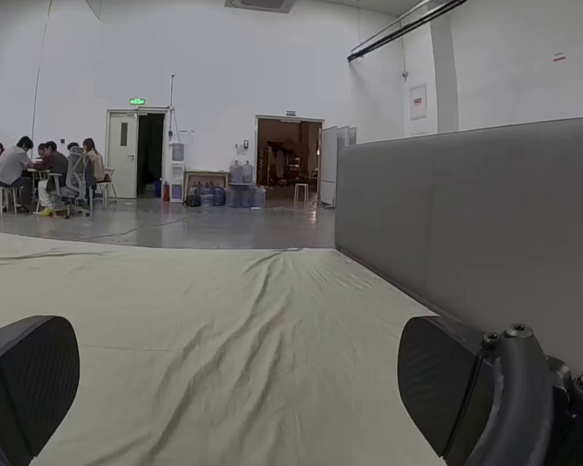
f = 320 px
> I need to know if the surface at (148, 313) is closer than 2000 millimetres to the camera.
yes
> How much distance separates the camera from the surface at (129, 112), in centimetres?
616.9 centimetres
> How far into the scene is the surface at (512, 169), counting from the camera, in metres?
0.593 metres
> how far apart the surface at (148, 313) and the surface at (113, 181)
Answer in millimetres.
6849 millimetres
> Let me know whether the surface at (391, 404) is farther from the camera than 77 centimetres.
no
